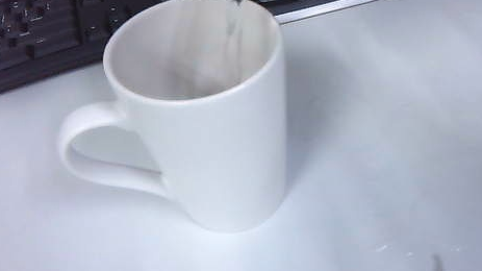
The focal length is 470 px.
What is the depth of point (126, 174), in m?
0.27
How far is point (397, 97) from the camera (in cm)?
36.7
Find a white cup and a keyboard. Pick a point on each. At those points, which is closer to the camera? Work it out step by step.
White cup: pixel (210, 121), depth ≈ 20.9 cm
Keyboard: pixel (29, 32), depth ≈ 40.5 cm
Compare the depths: 20.9 < 40.5
Answer: white cup
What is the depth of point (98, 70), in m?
0.41
